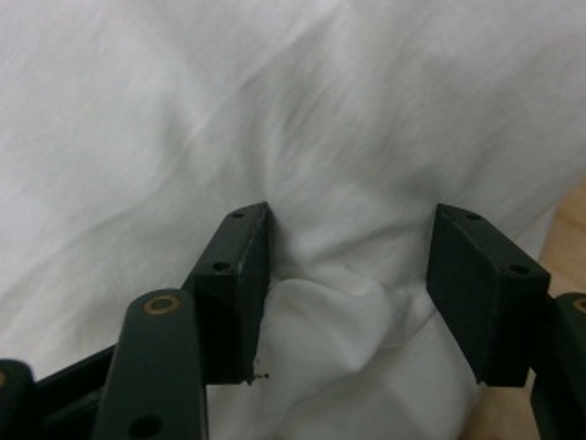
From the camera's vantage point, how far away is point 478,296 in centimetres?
7.2

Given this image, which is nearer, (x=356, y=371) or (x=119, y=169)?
(x=356, y=371)

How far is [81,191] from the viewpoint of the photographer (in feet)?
0.412

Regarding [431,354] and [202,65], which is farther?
[202,65]

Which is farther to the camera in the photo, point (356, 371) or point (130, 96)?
point (130, 96)

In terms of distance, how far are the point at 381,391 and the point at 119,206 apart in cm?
8.9

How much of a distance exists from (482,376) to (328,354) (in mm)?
33

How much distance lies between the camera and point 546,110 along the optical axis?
93 millimetres

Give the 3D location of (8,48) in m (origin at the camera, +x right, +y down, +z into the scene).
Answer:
(-0.109, -0.065, 0.156)

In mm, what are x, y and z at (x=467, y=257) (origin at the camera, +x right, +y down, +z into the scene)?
(34, 7, 76)

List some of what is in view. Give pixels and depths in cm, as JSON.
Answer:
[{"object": "pillow", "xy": [198, 110], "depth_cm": 12.1}]

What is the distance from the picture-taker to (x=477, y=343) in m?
0.073

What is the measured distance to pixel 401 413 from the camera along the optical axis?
0.088 metres

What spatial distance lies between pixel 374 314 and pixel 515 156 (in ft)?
0.168

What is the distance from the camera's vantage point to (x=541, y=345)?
0.064m

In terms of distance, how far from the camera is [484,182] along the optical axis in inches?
3.76

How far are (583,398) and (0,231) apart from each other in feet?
0.498

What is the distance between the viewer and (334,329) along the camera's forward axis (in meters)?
0.093
